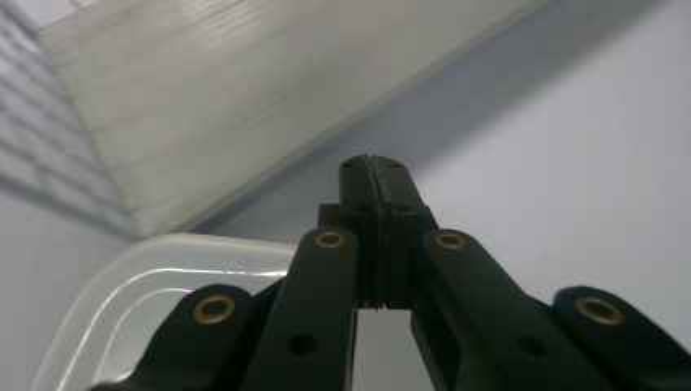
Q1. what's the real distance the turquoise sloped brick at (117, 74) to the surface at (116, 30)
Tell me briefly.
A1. This photo doesn't show any turquoise sloped brick.

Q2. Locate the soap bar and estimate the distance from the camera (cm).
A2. I'd need a view that shows the soap bar, and this one doesn't.

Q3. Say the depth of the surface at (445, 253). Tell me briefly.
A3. 7.3 centimetres.

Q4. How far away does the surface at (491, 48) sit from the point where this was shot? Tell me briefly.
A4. About 20.1 centimetres from the camera.

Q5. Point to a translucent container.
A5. (155, 285)

